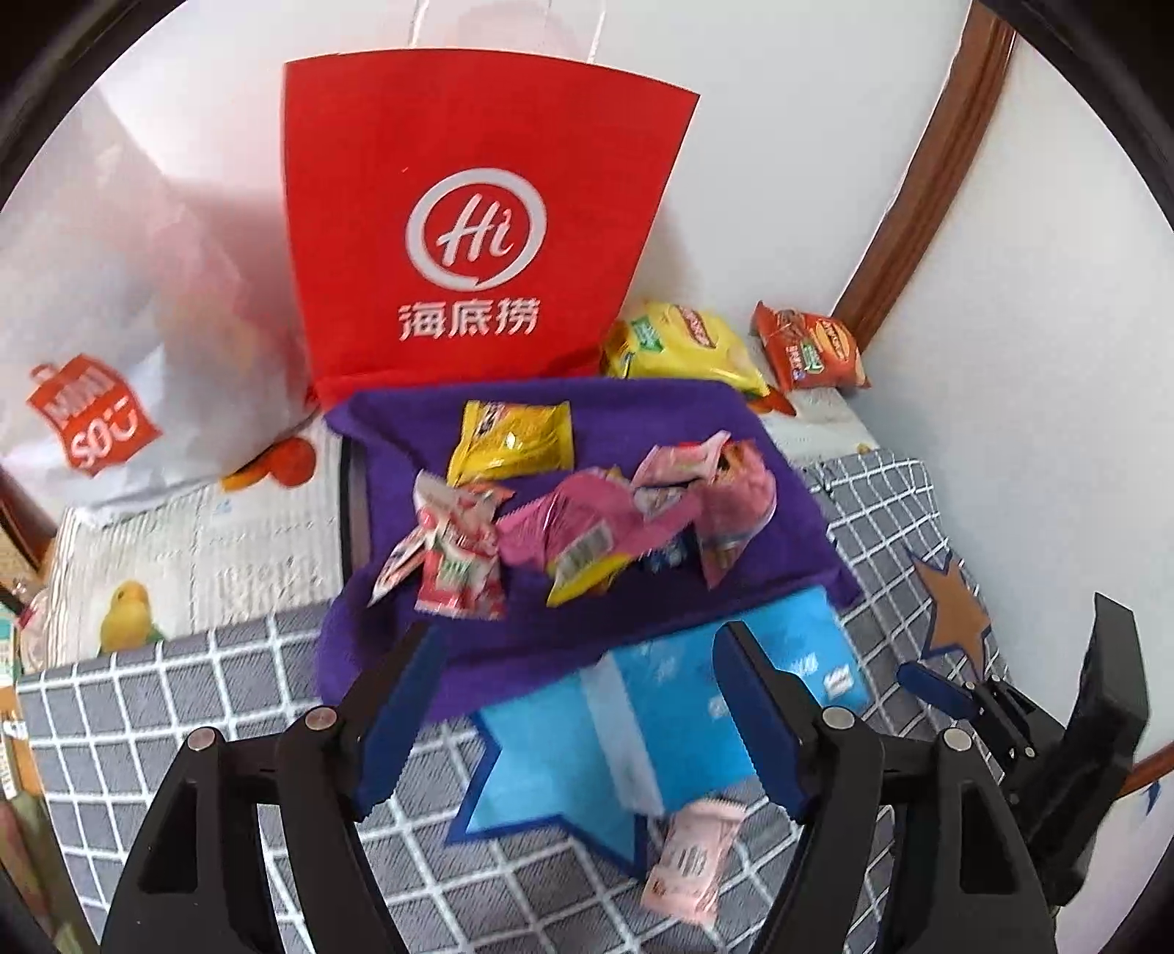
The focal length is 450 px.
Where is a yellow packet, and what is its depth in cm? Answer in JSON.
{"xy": [513, 437], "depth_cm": 28.2}
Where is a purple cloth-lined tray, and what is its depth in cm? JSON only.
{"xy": [648, 417], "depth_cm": 37.9}
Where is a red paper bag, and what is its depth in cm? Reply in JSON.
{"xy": [470, 220], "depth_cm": 21.9}
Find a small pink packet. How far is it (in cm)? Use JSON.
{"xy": [695, 857], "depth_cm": 18.6}
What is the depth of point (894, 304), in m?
0.508
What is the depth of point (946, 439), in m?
0.487
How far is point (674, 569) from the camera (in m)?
0.302
